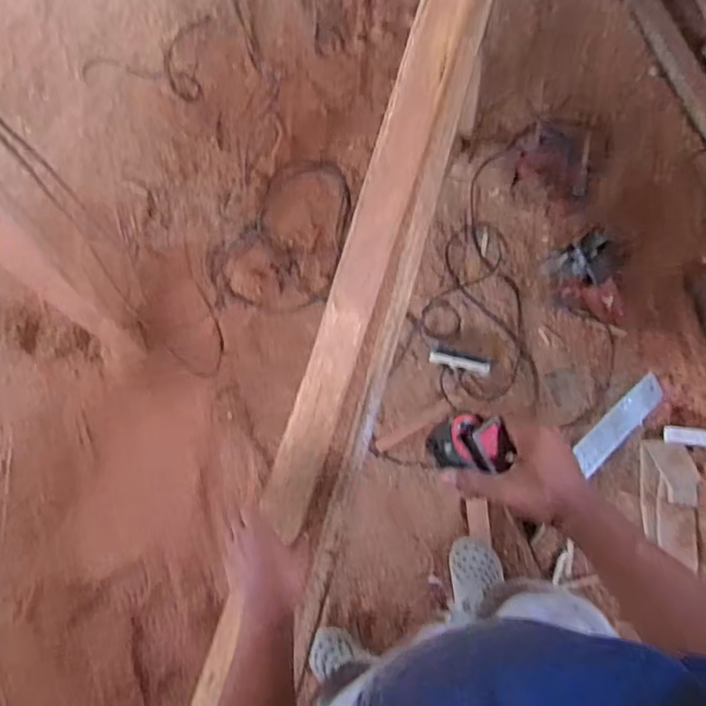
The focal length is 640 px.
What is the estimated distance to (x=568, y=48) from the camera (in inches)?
74.21

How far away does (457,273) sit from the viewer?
176.7cm

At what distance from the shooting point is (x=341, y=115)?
1.884 metres

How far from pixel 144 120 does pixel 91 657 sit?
1.431 meters

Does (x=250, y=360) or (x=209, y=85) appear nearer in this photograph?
(x=250, y=360)

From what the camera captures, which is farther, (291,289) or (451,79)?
(291,289)

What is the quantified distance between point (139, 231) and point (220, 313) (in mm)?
343

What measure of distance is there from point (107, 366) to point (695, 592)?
148.0cm

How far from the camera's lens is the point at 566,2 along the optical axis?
1.968m

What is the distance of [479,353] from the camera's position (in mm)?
1693

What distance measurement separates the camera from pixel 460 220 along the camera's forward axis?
180.2 centimetres

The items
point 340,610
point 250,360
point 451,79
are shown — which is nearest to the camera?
point 451,79

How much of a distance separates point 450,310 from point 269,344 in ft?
1.647

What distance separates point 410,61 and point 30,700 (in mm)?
1560

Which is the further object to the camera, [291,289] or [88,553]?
[291,289]

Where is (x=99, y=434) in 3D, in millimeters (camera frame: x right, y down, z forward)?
(-641, 207, 1616)

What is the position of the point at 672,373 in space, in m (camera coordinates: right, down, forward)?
(0.836, 0.053, 1.669)

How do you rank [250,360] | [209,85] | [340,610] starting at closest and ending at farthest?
[340,610], [250,360], [209,85]

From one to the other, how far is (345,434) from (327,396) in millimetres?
72

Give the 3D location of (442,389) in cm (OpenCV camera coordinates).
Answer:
(23.4, 9.5, 167.0)

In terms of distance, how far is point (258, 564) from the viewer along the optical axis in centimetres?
74.5

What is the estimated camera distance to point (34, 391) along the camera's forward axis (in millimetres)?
1664

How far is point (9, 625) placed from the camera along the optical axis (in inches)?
58.91
